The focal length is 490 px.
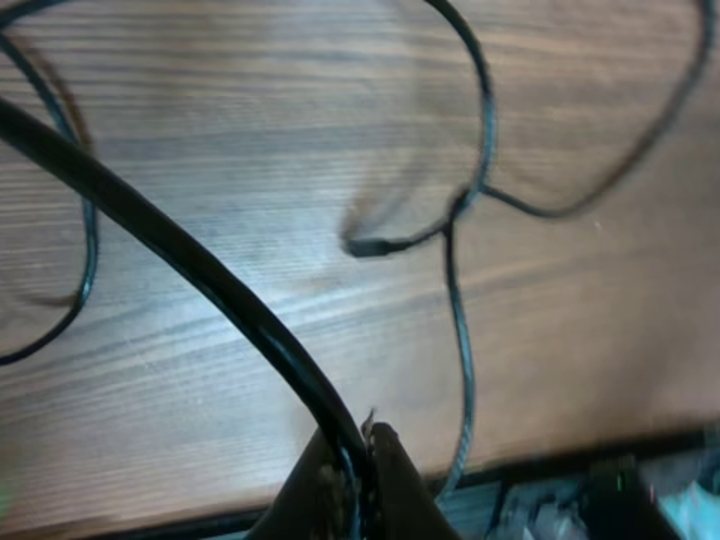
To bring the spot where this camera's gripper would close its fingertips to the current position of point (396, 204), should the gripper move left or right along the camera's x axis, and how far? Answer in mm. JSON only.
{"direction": "right", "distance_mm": 20}

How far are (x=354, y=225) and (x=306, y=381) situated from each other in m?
0.20

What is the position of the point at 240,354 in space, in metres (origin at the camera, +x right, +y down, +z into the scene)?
(-0.073, 0.052, 0.299)

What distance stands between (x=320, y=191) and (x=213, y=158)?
54mm

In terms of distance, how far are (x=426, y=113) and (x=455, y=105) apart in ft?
0.05

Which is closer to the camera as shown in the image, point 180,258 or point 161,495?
point 180,258

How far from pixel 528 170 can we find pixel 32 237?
258 millimetres

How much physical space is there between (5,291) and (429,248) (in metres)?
0.23

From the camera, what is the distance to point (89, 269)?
0.811 ft

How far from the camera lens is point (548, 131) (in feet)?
0.85

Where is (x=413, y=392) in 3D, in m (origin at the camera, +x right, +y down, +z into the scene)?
(0.038, 0.087, 0.348)

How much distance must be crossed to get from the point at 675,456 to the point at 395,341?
12.41 inches

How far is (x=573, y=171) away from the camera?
0.28m

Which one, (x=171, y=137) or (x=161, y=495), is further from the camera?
(x=161, y=495)

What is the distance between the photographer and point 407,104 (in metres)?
0.24

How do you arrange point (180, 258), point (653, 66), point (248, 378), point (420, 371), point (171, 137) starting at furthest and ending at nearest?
point (420, 371)
point (248, 378)
point (653, 66)
point (171, 137)
point (180, 258)

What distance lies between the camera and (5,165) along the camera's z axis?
21.4 centimetres

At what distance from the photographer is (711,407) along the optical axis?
445 mm

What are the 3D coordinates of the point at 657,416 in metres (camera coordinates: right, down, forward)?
(0.268, 0.132, 0.433)

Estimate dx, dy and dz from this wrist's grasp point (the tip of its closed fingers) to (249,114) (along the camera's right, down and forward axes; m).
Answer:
(-0.050, -0.105, 0.130)

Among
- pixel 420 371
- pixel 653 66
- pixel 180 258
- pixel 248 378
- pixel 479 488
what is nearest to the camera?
pixel 180 258

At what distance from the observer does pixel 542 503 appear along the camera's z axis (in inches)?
16.31

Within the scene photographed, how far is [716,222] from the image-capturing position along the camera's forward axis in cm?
32.2

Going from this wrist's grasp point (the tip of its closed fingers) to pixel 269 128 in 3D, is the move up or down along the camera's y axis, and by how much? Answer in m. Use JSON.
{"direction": "up", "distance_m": 0.101}

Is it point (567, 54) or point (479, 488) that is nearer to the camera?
point (567, 54)

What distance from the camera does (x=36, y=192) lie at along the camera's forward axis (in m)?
0.22

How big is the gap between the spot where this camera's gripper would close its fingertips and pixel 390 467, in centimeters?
2.5
